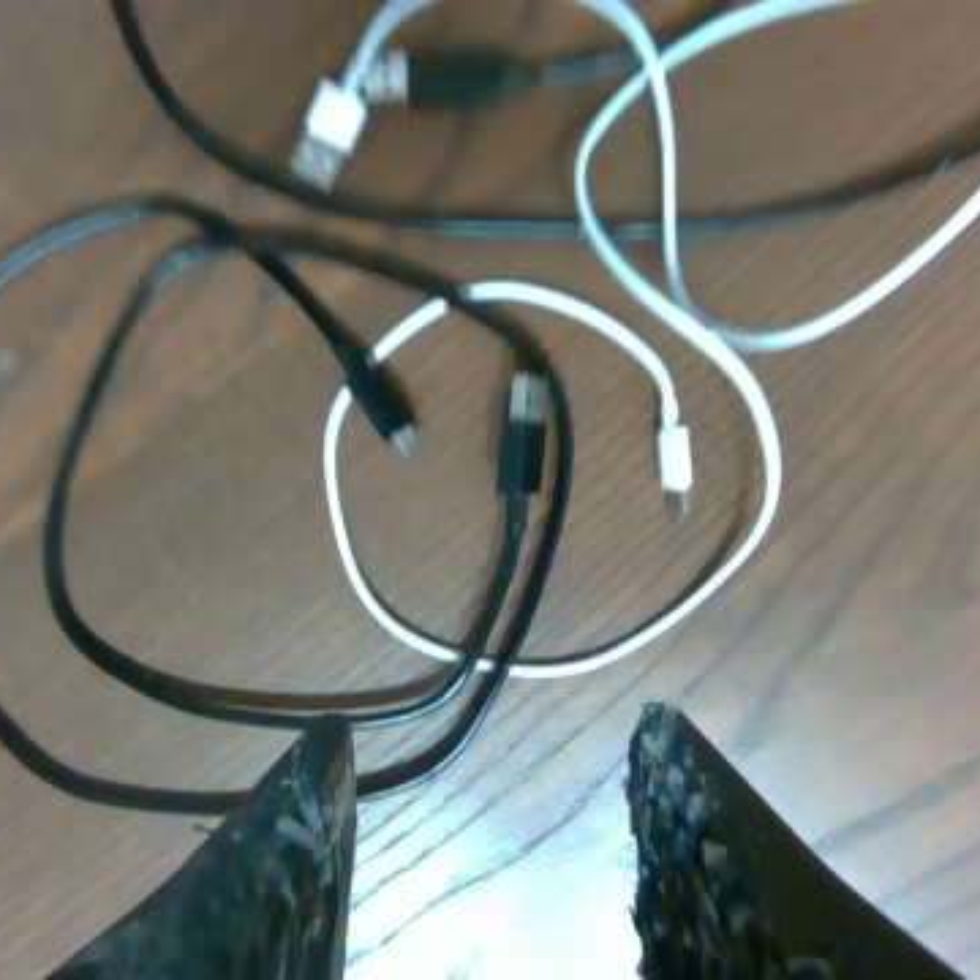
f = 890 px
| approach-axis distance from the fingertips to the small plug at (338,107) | 7.9 in |
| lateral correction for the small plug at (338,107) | left by 1.6 in |
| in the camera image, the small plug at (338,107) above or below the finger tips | above |
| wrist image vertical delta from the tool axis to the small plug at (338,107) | up by 2.6 in |
